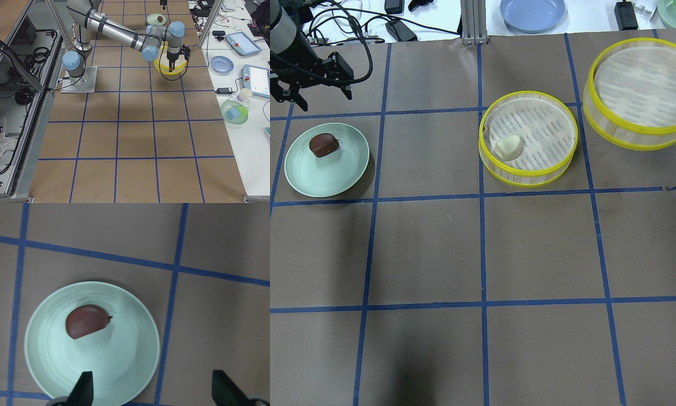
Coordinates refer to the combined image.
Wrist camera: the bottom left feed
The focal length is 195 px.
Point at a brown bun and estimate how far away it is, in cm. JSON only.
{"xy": [86, 321], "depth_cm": 28.2}
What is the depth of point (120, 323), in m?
0.316
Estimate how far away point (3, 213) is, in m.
0.290
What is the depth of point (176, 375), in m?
0.338
